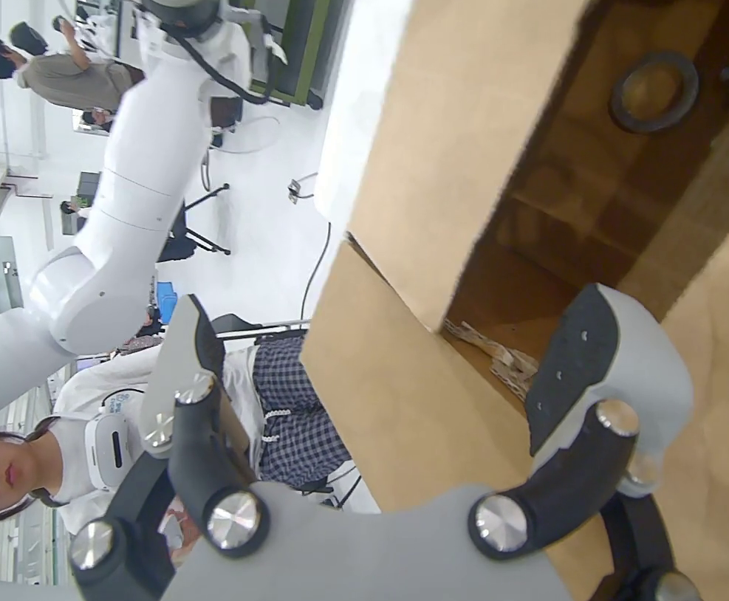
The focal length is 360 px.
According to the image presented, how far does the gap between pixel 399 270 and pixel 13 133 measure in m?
6.525

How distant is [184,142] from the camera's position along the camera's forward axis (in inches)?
13.48

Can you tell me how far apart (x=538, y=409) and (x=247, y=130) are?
2.912m

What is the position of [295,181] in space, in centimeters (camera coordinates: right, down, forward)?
(-41.3, -69.3, 204.0)

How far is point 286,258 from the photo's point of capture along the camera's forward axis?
2.190 m

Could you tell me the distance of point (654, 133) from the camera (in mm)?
205

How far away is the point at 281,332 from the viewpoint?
107.2 centimetres

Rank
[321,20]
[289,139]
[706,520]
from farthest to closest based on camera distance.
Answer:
[289,139] > [321,20] > [706,520]

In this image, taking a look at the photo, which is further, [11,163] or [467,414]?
[11,163]

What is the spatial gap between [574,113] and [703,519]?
262 mm

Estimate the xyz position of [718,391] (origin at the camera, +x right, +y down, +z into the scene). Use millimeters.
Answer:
(92, 24, 83)

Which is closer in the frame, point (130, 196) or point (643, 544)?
point (643, 544)

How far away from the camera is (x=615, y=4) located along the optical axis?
0.659 ft

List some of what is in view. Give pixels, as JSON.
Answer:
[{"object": "ring", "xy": [656, 90]}]

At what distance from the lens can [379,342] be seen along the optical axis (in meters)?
0.232

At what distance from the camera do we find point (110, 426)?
79.6cm

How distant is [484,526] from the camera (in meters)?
0.056

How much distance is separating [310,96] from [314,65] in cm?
15.4
